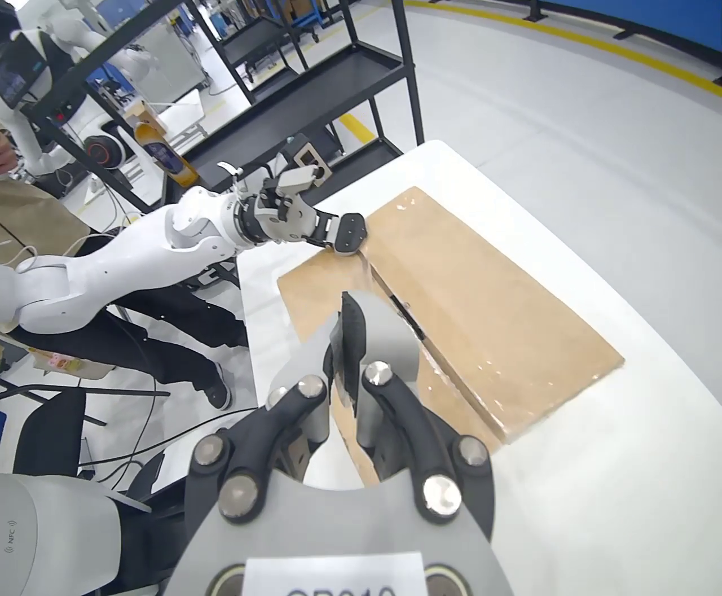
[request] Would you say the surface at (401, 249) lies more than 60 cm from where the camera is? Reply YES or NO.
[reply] NO
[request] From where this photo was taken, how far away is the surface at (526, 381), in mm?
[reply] 221 mm
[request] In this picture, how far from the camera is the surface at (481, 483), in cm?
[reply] 6 cm
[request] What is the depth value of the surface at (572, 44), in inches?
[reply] 65 in
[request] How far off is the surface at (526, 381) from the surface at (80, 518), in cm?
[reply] 63 cm
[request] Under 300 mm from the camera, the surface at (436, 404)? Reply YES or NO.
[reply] YES
